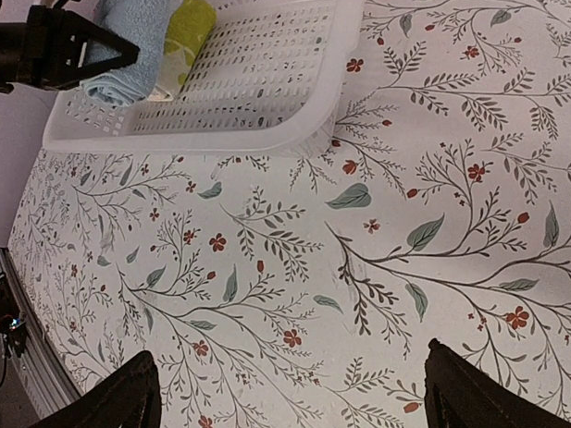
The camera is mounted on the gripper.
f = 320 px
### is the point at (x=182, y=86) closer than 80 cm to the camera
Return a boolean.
True

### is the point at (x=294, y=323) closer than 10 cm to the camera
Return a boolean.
False

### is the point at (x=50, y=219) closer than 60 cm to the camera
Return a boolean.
True

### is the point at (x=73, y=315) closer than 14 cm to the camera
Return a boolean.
False

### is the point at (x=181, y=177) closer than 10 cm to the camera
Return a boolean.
False

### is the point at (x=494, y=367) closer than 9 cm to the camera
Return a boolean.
False

